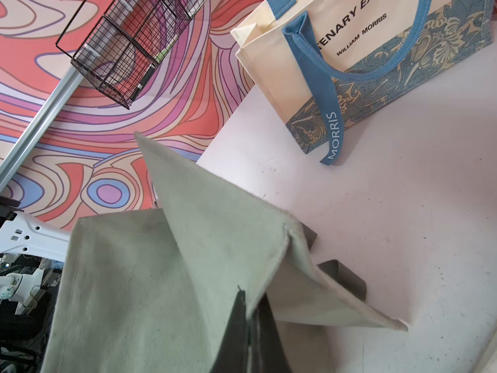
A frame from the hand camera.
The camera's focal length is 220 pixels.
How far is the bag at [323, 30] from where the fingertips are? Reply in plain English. About 0.355 metres from the bag at [323, 30].
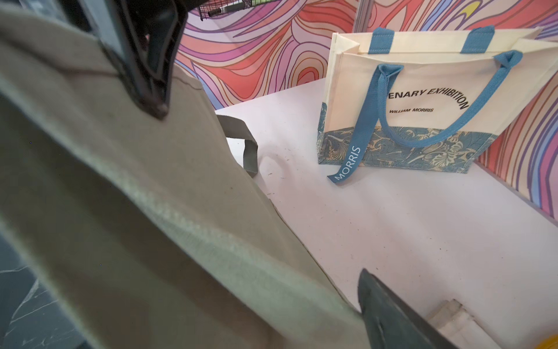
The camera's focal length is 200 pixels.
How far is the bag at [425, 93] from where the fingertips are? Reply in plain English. About 0.441 metres from the bag at [425, 93].
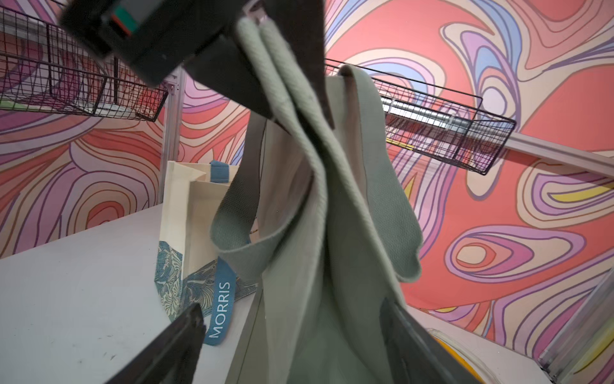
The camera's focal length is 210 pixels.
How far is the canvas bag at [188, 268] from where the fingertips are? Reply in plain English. About 0.313 metres from the canvas bag at [188, 268].
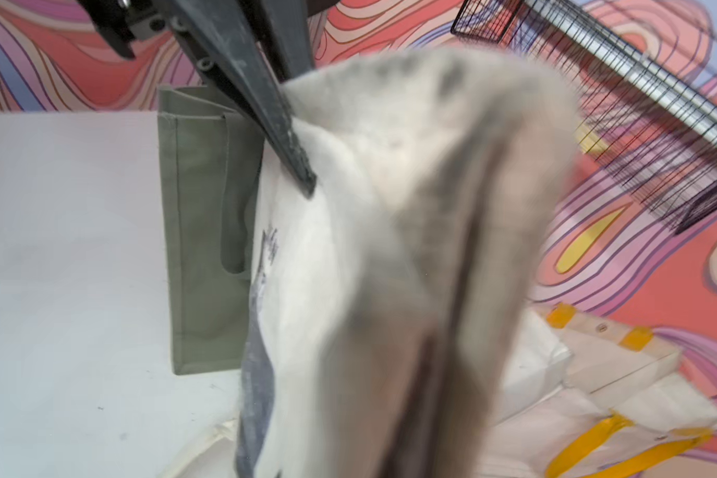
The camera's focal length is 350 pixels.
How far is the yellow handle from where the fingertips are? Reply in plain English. About 0.430 metres from the yellow handle.
